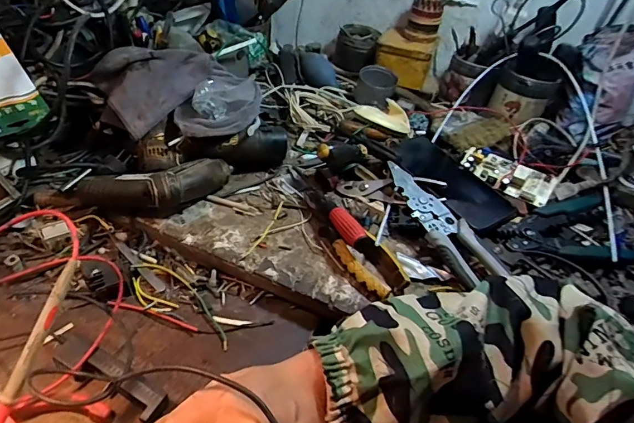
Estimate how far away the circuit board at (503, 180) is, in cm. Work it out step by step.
Edge pixels: (462, 158), (552, 194)
Real size ≈ 13.7 cm
Size in pixels = √((552 − 462)² + (194 − 158)²) = 97 px
Focal length ≈ 420 px
Depth = focal length × real size ÷ size in pixels = 420 × 13.7 ÷ 97 = 59.3 cm
